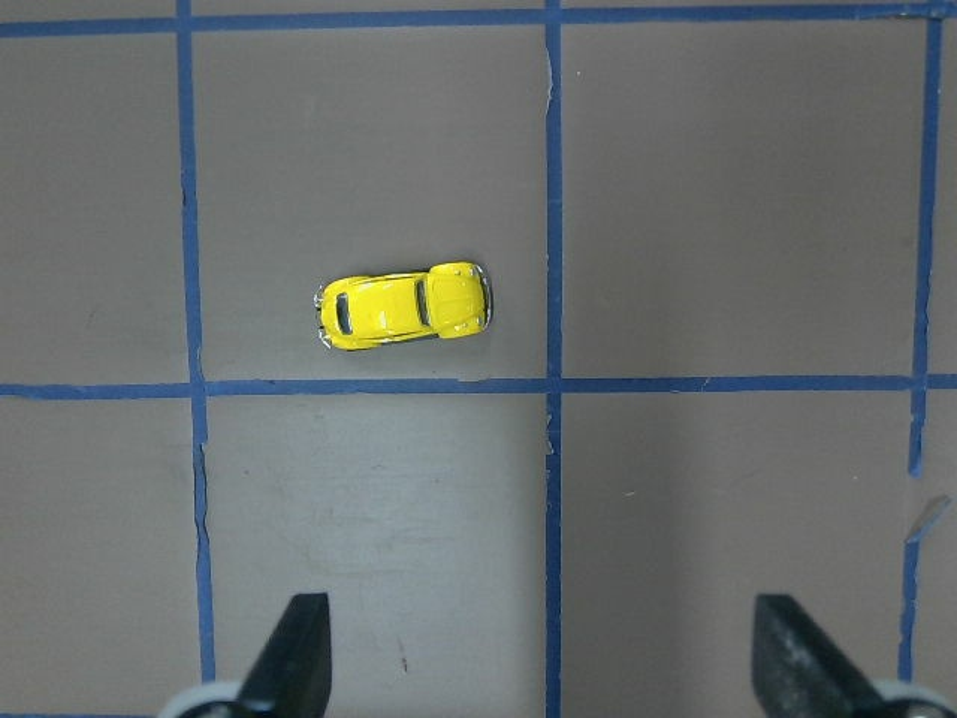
Looking at the image, is the car situated on the gripper's left or right?
Left.
The car: still ahead of the fingertips after they advance 47cm in the direction they face?
No.
Relative to the claw's center line in the wrist camera, how far up or down is the car? In centimetres, please.
6.5cm up.
